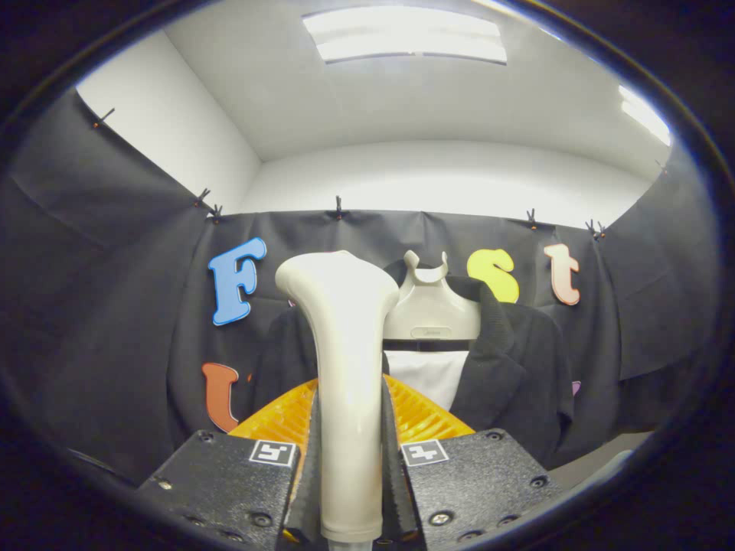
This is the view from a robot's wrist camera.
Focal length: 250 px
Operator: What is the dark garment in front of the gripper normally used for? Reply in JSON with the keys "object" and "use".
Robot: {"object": "jacket", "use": "worn over the upper body as clothing"}
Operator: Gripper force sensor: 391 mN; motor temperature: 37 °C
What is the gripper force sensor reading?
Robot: The gripper force sensor reads 391 mN.
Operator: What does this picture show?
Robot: A robot gripper holds a cream-coloured handheld tool in front of a dark jacket on a stand, with black cloth and colourful letters behind it.
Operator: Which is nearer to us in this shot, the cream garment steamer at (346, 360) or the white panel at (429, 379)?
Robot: the cream garment steamer
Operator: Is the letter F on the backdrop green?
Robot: No, it's blue.
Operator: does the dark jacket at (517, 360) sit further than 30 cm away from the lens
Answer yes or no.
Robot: no
